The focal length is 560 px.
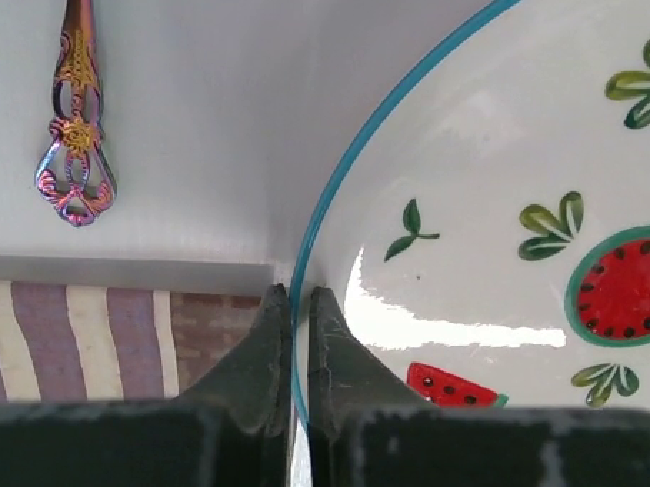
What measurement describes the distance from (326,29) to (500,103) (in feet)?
0.151

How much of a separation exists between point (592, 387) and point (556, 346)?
0.077 ft

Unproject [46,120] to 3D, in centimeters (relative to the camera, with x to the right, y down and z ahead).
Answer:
(-7.0, -3.1, 13.7)

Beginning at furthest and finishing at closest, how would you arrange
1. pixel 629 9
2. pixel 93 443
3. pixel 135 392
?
pixel 135 392 > pixel 629 9 > pixel 93 443

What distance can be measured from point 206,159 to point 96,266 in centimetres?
4.7

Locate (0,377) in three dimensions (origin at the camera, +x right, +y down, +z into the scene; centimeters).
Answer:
(-10.2, 4.2, 17.2)

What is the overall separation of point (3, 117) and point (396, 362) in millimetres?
127

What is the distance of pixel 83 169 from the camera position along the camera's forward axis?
0.142 meters

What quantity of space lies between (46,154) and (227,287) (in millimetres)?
60

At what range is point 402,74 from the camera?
5.38 inches

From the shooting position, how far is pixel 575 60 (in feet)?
0.433

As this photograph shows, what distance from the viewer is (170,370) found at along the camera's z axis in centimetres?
17.2

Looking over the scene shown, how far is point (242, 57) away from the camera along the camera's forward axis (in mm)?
133

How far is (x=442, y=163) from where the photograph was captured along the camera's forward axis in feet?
0.464

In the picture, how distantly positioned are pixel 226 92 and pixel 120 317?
0.237 ft

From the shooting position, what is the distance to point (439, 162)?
14.1cm

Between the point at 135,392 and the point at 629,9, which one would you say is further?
the point at 135,392

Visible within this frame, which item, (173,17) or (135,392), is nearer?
(173,17)

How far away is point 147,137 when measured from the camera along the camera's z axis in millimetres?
141

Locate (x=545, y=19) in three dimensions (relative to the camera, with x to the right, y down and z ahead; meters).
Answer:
(0.051, -0.052, 0.128)

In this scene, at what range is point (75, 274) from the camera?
15.8 centimetres

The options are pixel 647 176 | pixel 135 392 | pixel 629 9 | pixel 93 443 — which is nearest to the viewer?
pixel 93 443

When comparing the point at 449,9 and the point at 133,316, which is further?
the point at 133,316
